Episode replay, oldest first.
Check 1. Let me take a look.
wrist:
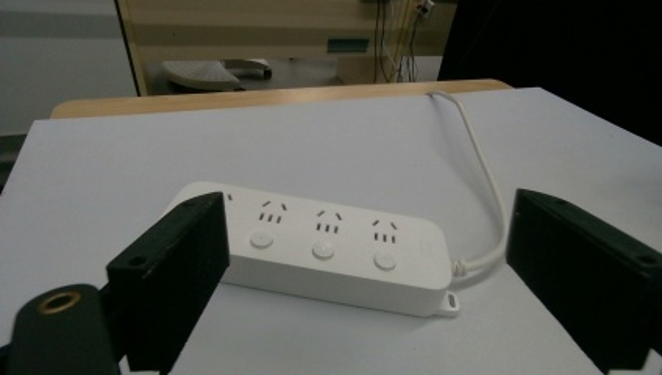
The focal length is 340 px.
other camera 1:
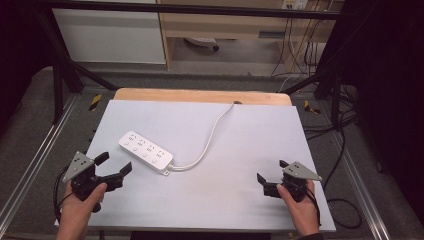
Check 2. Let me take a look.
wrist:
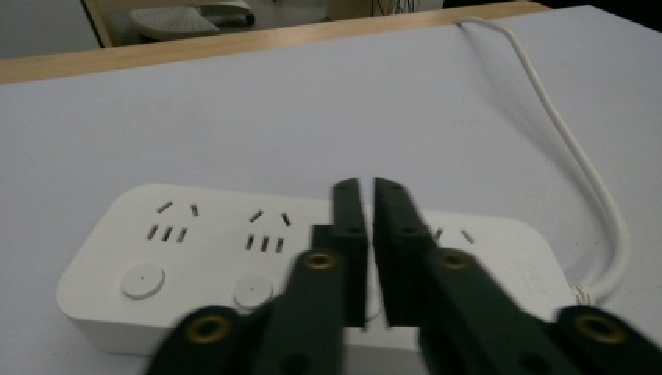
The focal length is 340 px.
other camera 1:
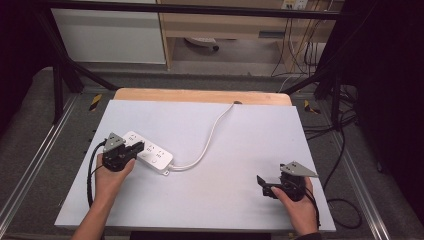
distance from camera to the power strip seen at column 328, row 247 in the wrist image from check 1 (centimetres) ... 22.9
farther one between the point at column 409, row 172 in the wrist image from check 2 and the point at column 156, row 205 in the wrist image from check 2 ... point at column 409, row 172 in the wrist image from check 2
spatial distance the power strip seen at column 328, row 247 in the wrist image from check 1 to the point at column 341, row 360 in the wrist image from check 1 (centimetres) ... 6.9
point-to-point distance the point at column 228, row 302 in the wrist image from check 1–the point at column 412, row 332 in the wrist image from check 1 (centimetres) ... 12.3
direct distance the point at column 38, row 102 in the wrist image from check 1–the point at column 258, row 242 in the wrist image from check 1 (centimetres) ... 145.0
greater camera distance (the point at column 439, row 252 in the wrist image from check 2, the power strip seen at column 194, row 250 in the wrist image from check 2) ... power strip seen at column 194, row 250 in the wrist image from check 2
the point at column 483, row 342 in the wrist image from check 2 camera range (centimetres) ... 5.1
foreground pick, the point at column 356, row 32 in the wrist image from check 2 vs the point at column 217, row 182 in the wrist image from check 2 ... point at column 217, row 182 in the wrist image from check 2
